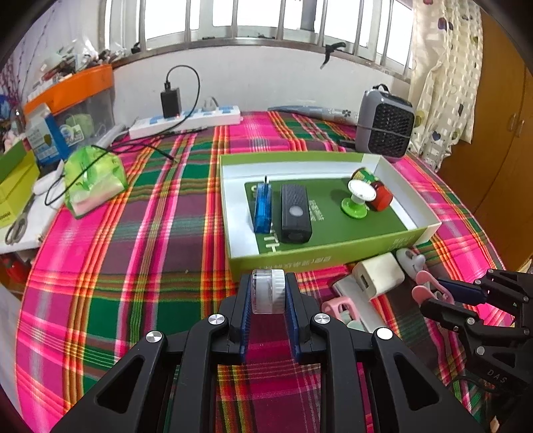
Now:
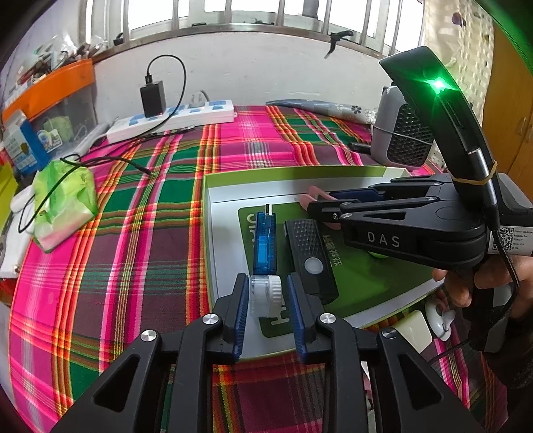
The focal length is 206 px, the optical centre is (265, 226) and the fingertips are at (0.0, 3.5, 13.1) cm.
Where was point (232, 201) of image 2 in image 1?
[240, 177]
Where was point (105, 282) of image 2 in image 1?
[135, 233]
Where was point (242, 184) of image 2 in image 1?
[248, 164]
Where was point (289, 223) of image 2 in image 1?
[283, 186]
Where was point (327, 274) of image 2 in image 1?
[306, 218]
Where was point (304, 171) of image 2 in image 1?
[296, 155]
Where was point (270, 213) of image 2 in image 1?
[267, 182]
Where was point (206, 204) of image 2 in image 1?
[220, 178]
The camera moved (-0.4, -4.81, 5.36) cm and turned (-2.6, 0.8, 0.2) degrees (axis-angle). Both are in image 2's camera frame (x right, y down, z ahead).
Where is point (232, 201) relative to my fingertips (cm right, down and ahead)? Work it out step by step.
Match in image 1: (240, 177)
Lens distortion: small
Corrected for the turn = (240, 177) rotated by (2.6, -0.8, -0.2) degrees = (237, 167)
Parallax in y = 167 - 201 = -34 px
Pixels from centre = 167 - 226 = -59 px
Depth = (focal length * move down - pixels from centre * move ahead) / parallax = (206 * (-4.81) - (-59) * 5.36) / (-34) = (-990.86 - (-316.24)) / (-34) = -674.62 / (-34) = 19.8 cm
Right of the camera = (x - centre x) * depth / focal length = (232 - 265) * 19.8 / 206 = -3.2 cm
Down from the camera = (y - centre y) * depth / focal length = (201 - 226) * 19.8 / 206 = -2.4 cm
From the fingertips = (right, down, depth) - fingertips = (-3.2, -2.4, 19.8) - (0.0, 3.5, 13.1) = (-3.2, -5.9, 6.7) cm
Between the fingers? no
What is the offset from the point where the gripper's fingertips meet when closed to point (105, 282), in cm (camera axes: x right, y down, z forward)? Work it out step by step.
Match in image 1: (135, 233)
Lens distortion: too large to triangulate
Depth ≈ 12.9 cm
Right of the camera ≈ -13.5 cm
Down from the camera ≈ 4.7 cm
From the fingertips = (right, down, depth) - fingertips = (-13.5, 4.7, 12.9) - (0.0, 3.5, 13.1) = (-13.5, 1.2, -0.2) cm
Between the fingers? no
